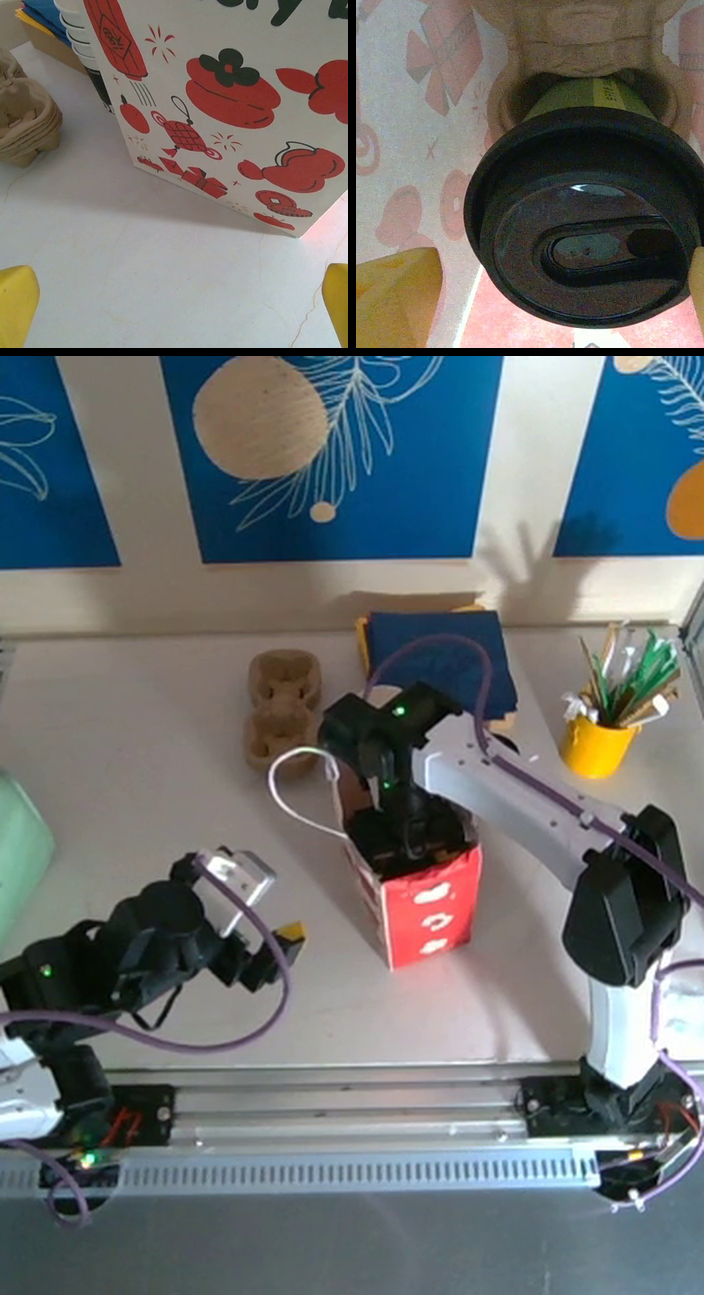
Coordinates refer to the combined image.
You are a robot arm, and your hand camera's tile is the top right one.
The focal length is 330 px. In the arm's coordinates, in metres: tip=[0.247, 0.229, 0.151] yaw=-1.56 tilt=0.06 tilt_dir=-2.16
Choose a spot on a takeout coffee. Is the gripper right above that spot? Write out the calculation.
Takeout coffee: at (591, 231)
Spot straight below the gripper: (563, 242)
Gap right in the picture: about 0.007 m
Gap up in the picture: about 0.008 m
Picture right, in the arm's axes = (cos(yaw), sin(yaw)) = (cos(-1.56), sin(-1.56)) = (0.011, -1.000)
Picture up, in the arm's axes = (-sin(yaw), cos(yaw)) = (1.000, 0.011)
Move = gap right * picture right + gap up * picture up = 0.007 * (0.011, -1.000) + 0.008 * (1.000, 0.011) = (0.008, -0.007) m
New position = tip + move = (0.247, 0.229) + (0.008, -0.007) = (0.255, 0.222) m
Distance to move = sqrt(0.008^2 + (-0.007)^2) = 0.011 m
Lined up (within 0.02 m)? 0.011 < 0.02, so yes
